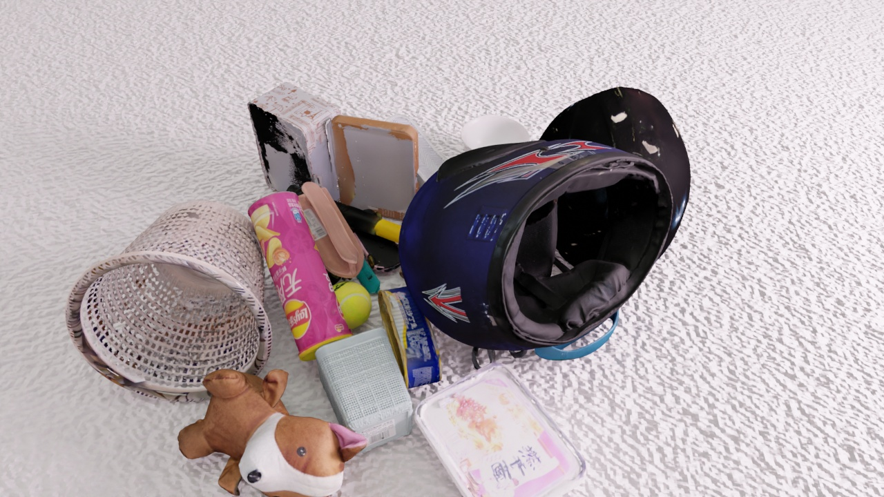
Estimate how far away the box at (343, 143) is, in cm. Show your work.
Edge pixels: (252, 125), (419, 166)
Physical span parallel to the image plane ≈ 26.6 cm
Span in pixels = √((419 - 252)² + (166 - 125)²) = 172 px
Focal length ≈ 630 px
Distance = focal length × physical span / span in pixels = 630 × 26.6 / 172 = 97.4 cm
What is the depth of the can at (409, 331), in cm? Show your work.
Edge pixels: (392, 288), (429, 384)
Physical span parallel to the image plane ≈ 13.3 cm
Span in pixels = √((429 - 392)² + (384 - 288)²) = 103 px
Distance = focal length × physical span / span in pixels = 630 × 13.3 / 103 = 81.3 cm
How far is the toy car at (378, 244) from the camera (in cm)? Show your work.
Edge pixels: (377, 213), (377, 271)
Physical span parallel to the image plane ≈ 8.8 cm
Span in pixels = 271 - 213 = 58 px
Distance = focal length × physical span / span in pixels = 630 × 8.8 / 58 = 95.6 cm
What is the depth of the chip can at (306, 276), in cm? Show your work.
Edge pixels: (266, 196), (325, 344)
Physical span parallel to the image plane ≈ 20.4 cm
Span in pixels = √((325 - 266)² + (344 - 196)²) = 159 px
Distance = focal length × physical span / span in pixels = 630 × 20.4 / 159 = 80.8 cm
